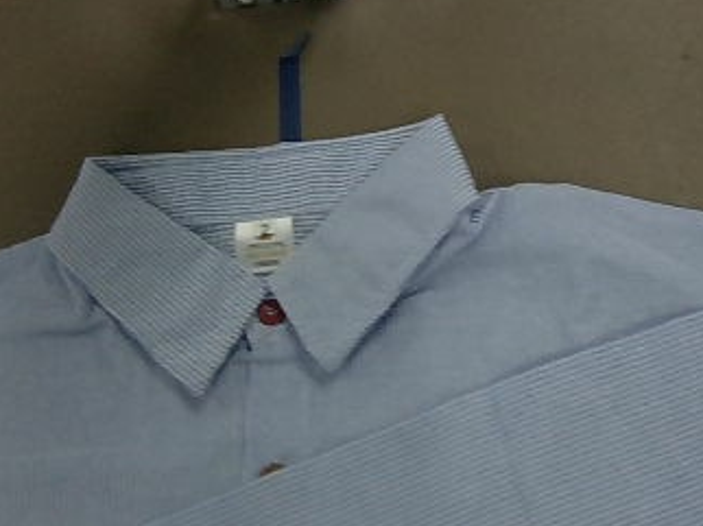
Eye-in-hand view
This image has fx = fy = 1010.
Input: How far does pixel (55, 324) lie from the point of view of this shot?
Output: 45.4 centimeters.
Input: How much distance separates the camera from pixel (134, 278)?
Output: 45.3 centimeters.
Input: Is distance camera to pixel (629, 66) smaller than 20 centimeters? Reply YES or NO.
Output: NO.
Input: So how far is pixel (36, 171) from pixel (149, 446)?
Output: 14.3 centimeters.
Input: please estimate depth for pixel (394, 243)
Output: 42.7 centimeters.
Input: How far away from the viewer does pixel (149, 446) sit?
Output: 43.1 centimeters.
